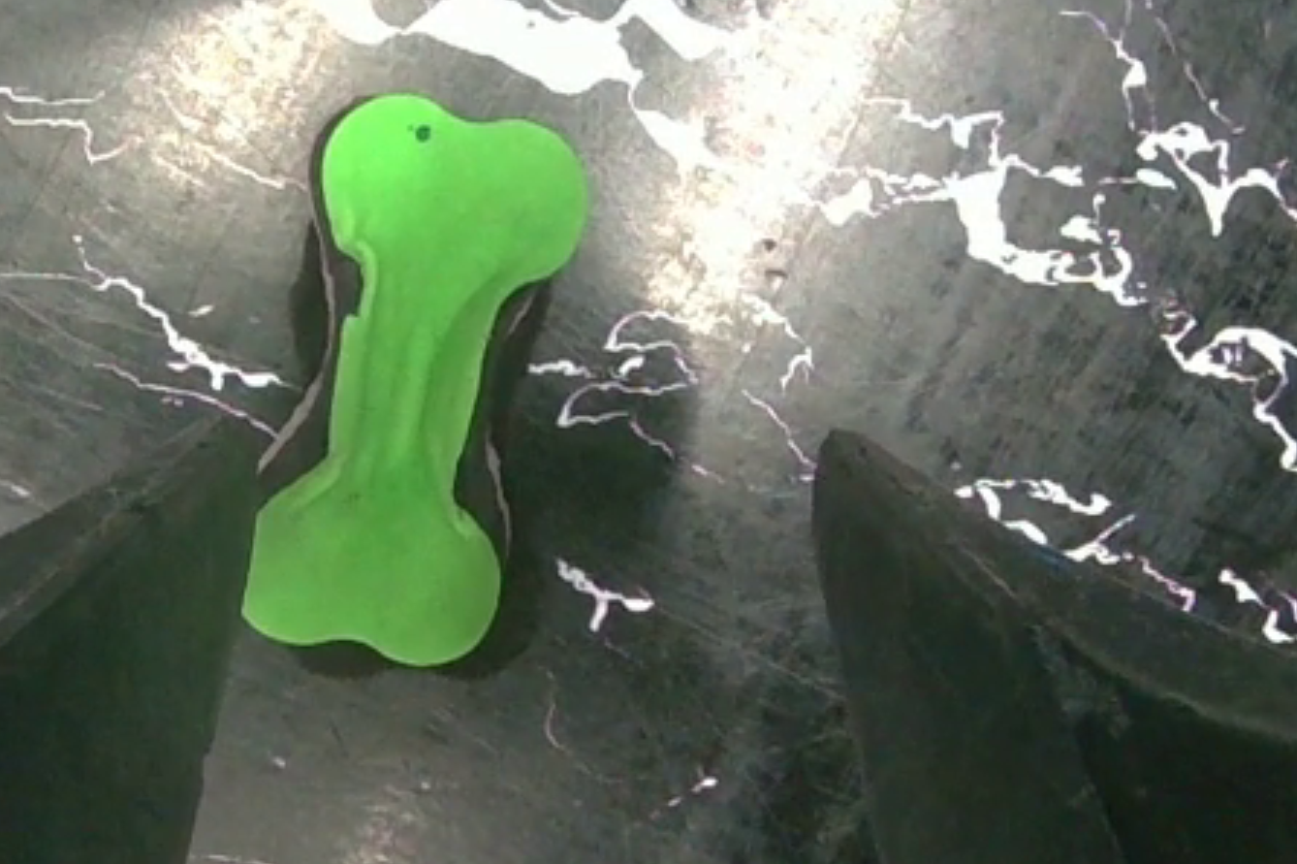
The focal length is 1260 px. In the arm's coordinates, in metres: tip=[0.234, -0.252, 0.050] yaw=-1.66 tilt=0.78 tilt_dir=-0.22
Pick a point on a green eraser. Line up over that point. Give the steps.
Green eraser: pixel (446, 196)
Where the gripper would land: (499, 404)
Gap right in the picture ≈ -0.010 m
Gap up in the picture ≈ 0.030 m
Picture right, in the arm's axes = (cos(yaw), sin(yaw)) = (cos(-1.66), sin(-1.66)) = (-0.089, -0.996)
Picture up, in the arm's axes = (-sin(yaw), cos(yaw)) = (0.996, -0.089)
Move = gap right · picture right + gap up · picture up = -0.010 · (-0.089, -0.996) + 0.030 · (0.996, -0.089) = (0.031, 0.007) m
New position = tip + move = (0.234, -0.252) + (0.031, 0.007) = (0.265, -0.245) m
Length of the move = √(0.031² + 0.007²) = 0.032 m
Lined up before moving (within 0.02 m)? 0.032 ≥ 0.02, so no
